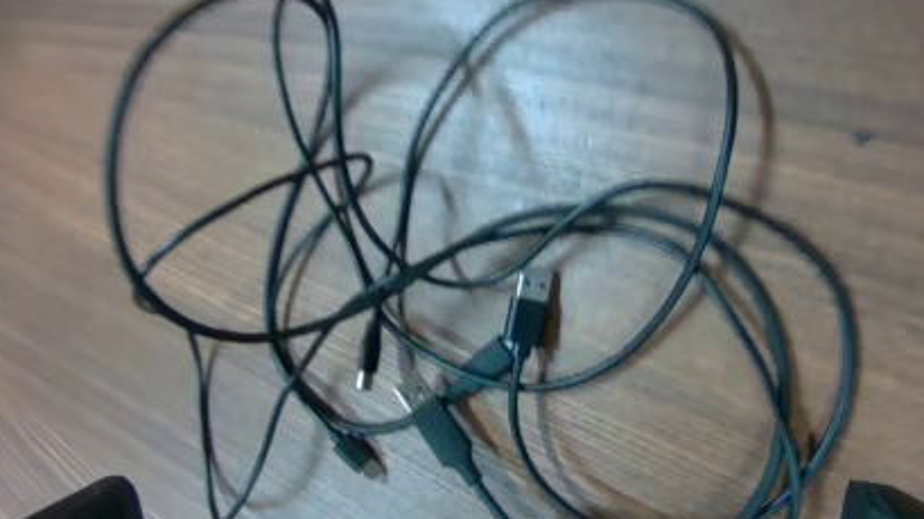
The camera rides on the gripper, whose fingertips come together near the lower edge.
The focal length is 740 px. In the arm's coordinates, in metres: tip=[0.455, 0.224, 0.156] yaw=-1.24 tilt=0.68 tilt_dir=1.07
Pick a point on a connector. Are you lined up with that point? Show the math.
Connector: at (525, 328)
Where the gripper would land if lowered straight down: (746, 381)
Offset right in the picture: about -0.078 m
Offset up in the picture: about 0.015 m
Picture right, in the arm's axes = (cos(yaw), sin(yaw)) = (cos(-1.24), sin(-1.24)) = (0.325, -0.946)
Picture up, in the arm's axes = (-sin(yaw), cos(yaw)) = (0.946, 0.325)
Move = offset right * picture right + offset up * picture up = -0.078 * (0.325, -0.946) + 0.015 * (0.946, 0.325) = (-0.011, 0.079) m
Goal = tip + move = (0.455, 0.224) + (-0.011, 0.079) = (0.444, 0.303) m
Length of the move = sqrt((-0.011)^2 + 0.079^2) = 0.080 m
Lined up (within 0.02 m)? 0.080 >= 0.02, so no
